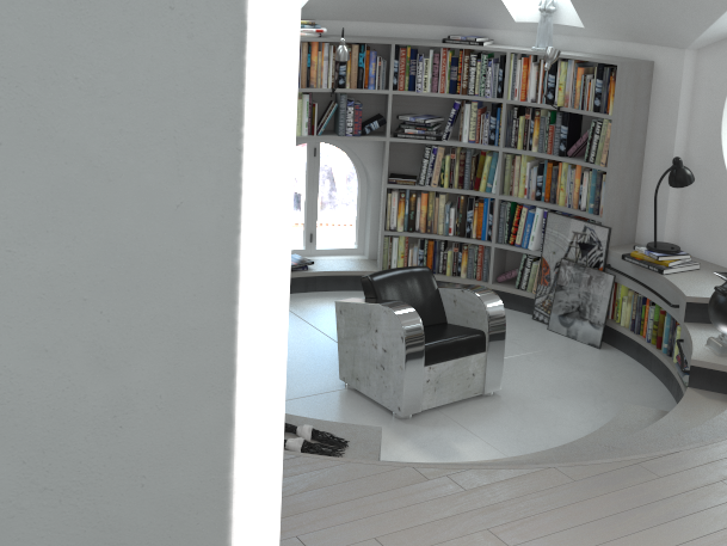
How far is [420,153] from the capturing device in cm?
870

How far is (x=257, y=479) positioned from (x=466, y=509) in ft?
3.88

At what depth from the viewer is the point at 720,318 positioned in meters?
6.19

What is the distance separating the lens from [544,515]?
4070mm

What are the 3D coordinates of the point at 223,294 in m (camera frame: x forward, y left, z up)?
(2.93, 0.38, -0.06)

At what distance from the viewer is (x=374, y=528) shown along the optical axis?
391 centimetres

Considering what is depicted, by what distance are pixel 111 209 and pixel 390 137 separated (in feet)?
19.1

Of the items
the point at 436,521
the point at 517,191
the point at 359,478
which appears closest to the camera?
the point at 436,521

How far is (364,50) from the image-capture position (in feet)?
26.8

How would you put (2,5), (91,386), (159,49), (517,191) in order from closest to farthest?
(2,5) < (159,49) < (91,386) < (517,191)

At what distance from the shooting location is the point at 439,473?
433 centimetres

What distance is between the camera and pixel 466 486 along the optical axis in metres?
4.24

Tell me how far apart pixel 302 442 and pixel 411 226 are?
3992mm

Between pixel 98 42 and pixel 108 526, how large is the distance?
4.29 ft

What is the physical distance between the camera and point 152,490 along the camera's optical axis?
299 cm

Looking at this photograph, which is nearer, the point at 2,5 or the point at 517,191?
the point at 2,5

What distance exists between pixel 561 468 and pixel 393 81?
4.50m

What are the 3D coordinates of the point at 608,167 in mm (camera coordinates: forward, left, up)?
(7624, -1770, 760)

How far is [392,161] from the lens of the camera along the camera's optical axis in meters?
8.75

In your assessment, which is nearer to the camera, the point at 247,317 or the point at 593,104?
the point at 247,317

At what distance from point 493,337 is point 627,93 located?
2.15 m

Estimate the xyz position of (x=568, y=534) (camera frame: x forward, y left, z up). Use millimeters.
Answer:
(3947, -743, -940)

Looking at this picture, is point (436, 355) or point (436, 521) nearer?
point (436, 521)
